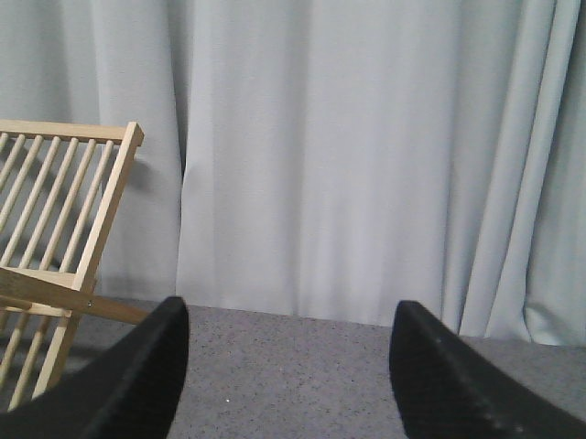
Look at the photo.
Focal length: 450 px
1. The spot at pixel 308,269 is how far from the camera in millimetres? Answer in JSON.
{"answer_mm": 657}
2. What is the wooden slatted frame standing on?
the dark grey speckled surface
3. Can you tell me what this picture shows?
A slatted wooden frame stands at the left on a dark grey surface in front of pale hanging curtains, with two dark gripper fingers at the bottom.
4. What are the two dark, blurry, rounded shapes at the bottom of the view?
gripper fingers
5. Check whether the distance from the camera to the curtain at 348,155 is below 300 mm. Answer in JSON.
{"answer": false}
6. What's the depth of the spot at pixel 122,201 in this frame in millimetres? Answer in JSON.
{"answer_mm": 614}
